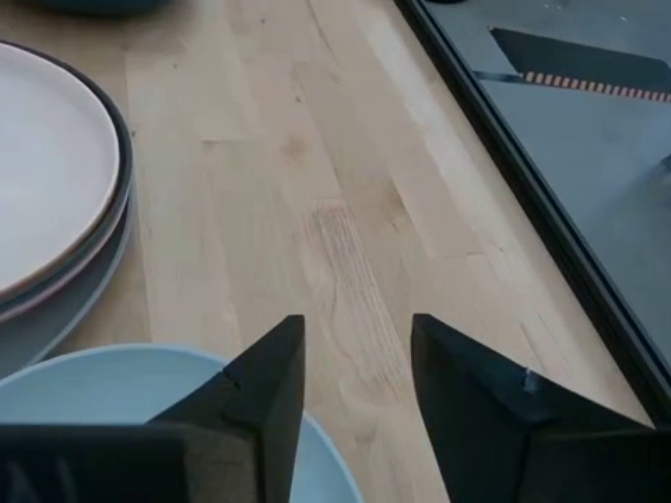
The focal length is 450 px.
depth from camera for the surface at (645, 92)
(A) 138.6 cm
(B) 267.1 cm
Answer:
(B)
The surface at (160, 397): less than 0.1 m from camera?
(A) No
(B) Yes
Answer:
(A)
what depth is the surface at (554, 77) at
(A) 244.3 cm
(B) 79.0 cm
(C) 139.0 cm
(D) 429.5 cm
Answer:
(A)
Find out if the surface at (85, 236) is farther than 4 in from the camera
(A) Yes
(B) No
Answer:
(A)
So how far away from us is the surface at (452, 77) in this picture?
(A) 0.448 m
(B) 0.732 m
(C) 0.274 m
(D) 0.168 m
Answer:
(A)
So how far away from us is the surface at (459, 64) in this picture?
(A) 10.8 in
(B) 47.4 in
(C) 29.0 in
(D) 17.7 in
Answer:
(D)
